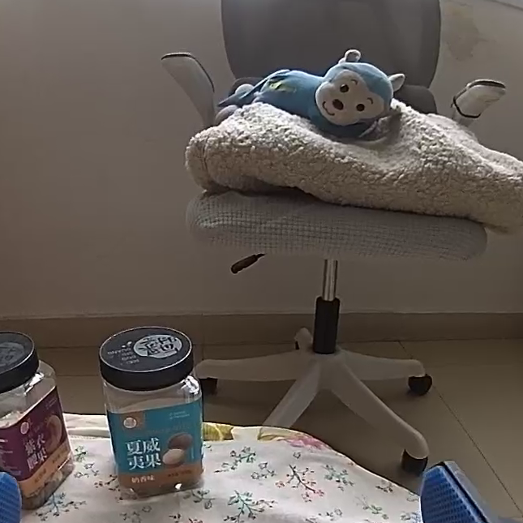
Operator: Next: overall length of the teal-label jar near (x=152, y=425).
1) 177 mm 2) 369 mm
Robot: 1
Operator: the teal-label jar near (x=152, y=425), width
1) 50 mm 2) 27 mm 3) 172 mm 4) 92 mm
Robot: 4
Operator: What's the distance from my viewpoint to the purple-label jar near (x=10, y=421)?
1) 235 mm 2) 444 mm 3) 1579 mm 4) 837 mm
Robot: 2
